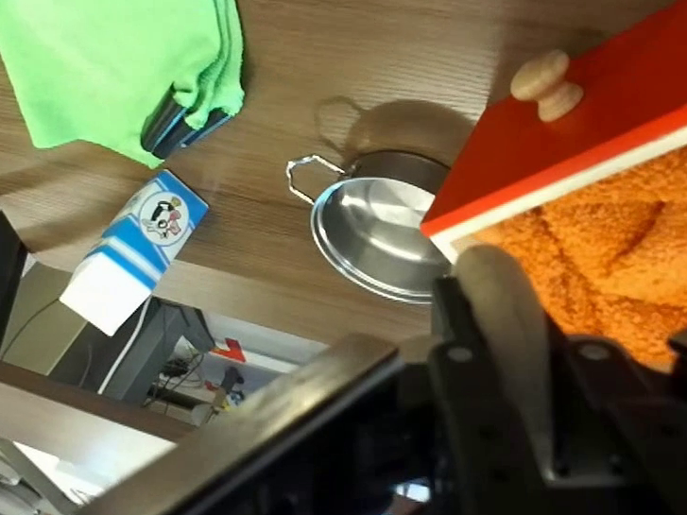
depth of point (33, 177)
53.7 cm.
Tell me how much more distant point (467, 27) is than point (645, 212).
4.3 cm.
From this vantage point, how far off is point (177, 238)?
45.4 cm.
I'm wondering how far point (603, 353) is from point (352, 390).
4.9 cm.
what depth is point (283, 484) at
9.7 cm.
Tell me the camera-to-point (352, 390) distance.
11.2 cm.
